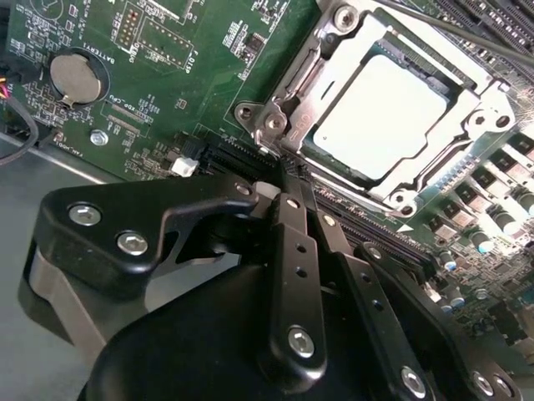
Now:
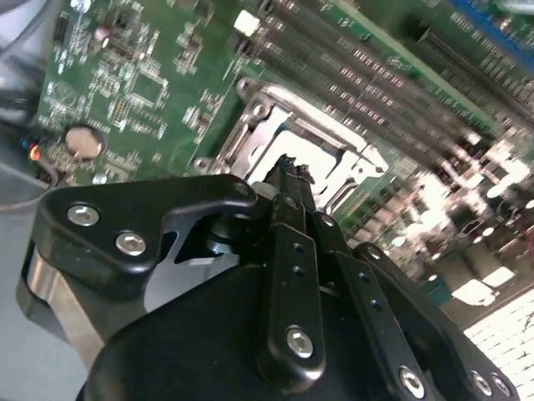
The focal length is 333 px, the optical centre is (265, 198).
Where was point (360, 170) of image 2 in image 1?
[480, 120]
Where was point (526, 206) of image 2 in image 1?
out of view
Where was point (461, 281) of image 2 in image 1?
out of view
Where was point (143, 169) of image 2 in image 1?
[160, 122]
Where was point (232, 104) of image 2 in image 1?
[300, 15]
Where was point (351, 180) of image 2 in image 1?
[461, 137]
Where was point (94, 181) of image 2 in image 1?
[92, 143]
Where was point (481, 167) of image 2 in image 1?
out of view
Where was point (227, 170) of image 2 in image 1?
[283, 122]
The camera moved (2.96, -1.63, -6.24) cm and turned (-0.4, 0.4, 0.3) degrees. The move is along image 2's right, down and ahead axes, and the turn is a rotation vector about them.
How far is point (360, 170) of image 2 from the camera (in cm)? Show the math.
Match in image 1: (480, 120)
Lens distortion: small
Corrected for the turn = (480, 120) rotated by (0.4, -0.4, -0.3) degrees = (477, 117)
Parallax in x = 477 - 360 = 117 px
Pixels from centre = 477 - 265 = 212 px
Depth = (focal length * move right - pixels from centre * move ahead) / parallax = (333 * 2.96 - 212 * (-6.24)) / 117 = (985.68 - (-1322.88)) / 117 = 2308.56 / 117 = 19.7 cm
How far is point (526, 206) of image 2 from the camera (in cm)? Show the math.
Match in image 1: out of view, so can't triangulate
Depth ≈ 20.0 cm
